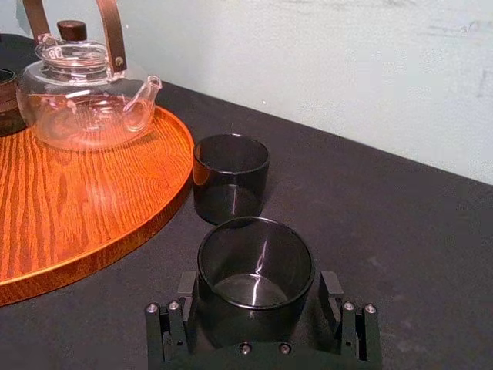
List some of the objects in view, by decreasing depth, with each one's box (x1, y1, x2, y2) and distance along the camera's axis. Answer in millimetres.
1. clear glass teapot: [17, 0, 162, 150], 305 mm
2. round wooden tray: [0, 107, 193, 306], 259 mm

